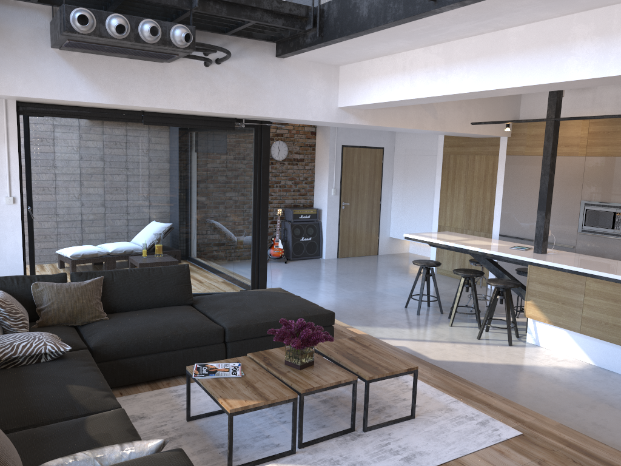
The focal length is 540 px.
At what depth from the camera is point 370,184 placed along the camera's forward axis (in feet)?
34.1

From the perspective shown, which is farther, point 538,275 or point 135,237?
point 135,237

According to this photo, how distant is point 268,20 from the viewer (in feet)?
15.6

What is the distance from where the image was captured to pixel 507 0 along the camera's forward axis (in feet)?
11.2

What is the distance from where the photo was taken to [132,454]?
6.12 ft

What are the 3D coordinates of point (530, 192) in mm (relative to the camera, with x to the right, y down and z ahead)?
(3056, -682, 7455)

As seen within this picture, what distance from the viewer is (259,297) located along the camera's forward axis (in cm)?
483

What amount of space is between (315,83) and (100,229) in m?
2.85

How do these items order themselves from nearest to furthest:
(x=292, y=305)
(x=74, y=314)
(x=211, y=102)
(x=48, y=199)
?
(x=74, y=314)
(x=292, y=305)
(x=211, y=102)
(x=48, y=199)

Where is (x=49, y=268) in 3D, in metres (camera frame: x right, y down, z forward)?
(-2.83, 0.30, 5.83)

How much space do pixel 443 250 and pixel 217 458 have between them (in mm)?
6667

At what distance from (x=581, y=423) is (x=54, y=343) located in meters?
3.64

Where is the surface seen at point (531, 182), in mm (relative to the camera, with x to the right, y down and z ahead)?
(3059, -815, 7441)

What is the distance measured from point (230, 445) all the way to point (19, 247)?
3.28 m

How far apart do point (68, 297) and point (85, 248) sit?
6.91ft

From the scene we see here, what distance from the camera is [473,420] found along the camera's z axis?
344cm

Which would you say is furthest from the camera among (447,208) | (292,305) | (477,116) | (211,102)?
(447,208)

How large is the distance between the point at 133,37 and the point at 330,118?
2.48 metres

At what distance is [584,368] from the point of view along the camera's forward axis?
4981 millimetres

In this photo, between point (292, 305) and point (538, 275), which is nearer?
point (292, 305)

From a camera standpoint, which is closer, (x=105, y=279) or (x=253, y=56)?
(x=105, y=279)

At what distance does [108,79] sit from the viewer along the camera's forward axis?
15.6 ft

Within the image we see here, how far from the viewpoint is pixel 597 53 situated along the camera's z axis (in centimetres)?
355
